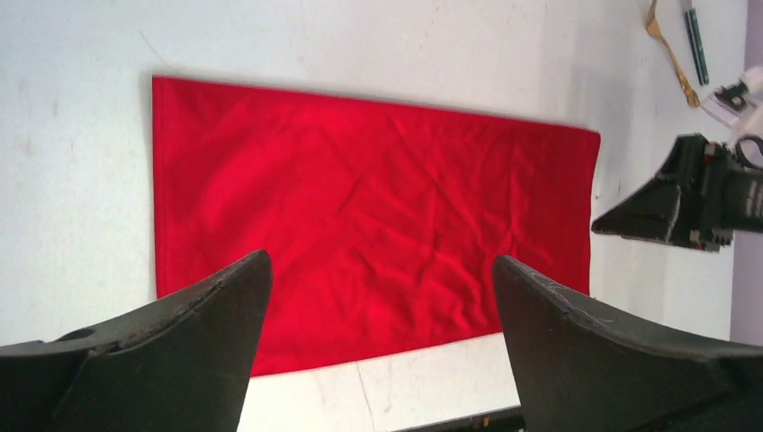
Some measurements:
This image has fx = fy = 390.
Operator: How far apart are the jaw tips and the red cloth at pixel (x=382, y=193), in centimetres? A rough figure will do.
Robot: 22 cm.
